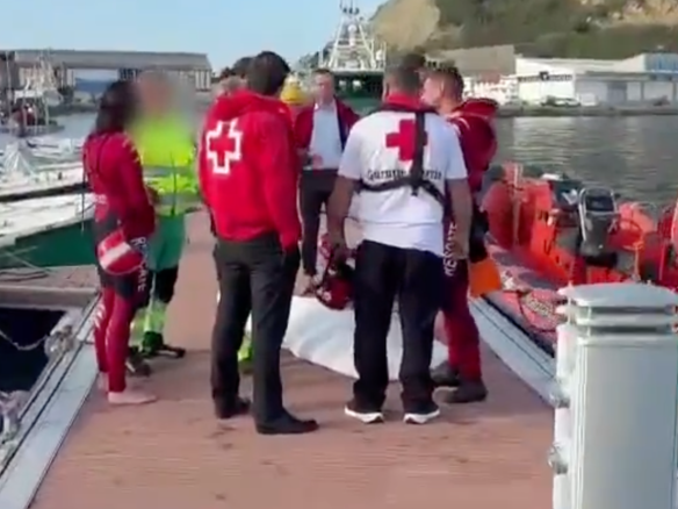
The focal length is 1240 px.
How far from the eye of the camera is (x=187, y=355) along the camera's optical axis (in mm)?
7484

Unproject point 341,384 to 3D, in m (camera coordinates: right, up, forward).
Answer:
(0.02, -0.70, 6.73)

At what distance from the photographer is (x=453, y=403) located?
635 centimetres

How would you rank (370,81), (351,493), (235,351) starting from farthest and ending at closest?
(370,81) > (235,351) > (351,493)

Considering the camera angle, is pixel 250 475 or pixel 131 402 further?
pixel 131 402

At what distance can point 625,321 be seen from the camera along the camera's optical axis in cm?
334

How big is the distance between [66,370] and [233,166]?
2.25m

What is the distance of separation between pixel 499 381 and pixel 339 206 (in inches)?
71.3

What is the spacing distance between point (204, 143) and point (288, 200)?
20.0 inches

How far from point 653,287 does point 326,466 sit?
2.17 m

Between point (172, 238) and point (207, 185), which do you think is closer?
point (207, 185)

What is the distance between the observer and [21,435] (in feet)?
19.0

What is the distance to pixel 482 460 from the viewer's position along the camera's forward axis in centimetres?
543

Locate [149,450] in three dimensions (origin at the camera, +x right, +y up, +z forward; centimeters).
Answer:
(-85, -88, 555)

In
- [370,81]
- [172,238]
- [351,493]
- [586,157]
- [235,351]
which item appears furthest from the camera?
[370,81]

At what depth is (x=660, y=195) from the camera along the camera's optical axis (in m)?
35.7

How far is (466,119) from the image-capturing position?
604cm

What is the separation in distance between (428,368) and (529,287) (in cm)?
623

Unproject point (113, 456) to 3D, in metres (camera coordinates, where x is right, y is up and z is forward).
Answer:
(-1.00, -0.89, 5.47)

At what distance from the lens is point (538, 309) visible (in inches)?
429

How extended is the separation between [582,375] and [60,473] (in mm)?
2692

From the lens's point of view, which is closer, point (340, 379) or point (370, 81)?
point (340, 379)

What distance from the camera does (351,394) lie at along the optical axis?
6503 mm
